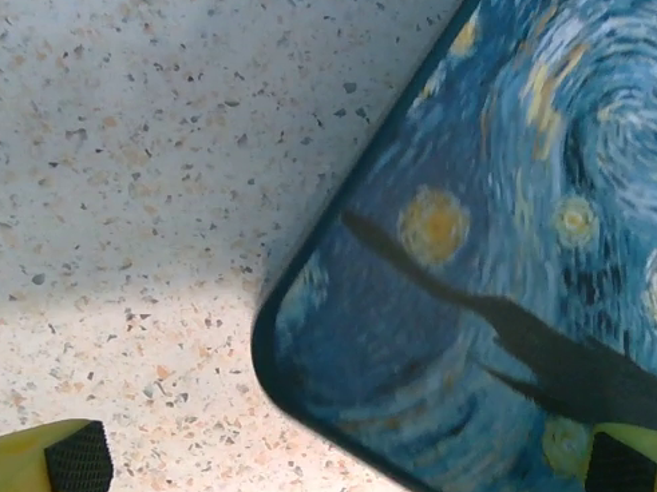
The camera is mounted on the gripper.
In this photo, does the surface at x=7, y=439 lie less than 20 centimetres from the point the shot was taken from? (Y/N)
Y
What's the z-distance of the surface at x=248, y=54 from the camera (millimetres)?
163 millimetres
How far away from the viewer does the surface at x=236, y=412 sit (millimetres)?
156 millimetres
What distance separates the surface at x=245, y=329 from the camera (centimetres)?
15.8 centimetres
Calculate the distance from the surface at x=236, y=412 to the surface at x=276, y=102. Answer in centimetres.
9.6 centimetres
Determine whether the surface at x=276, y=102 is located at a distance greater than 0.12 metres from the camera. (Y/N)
Y
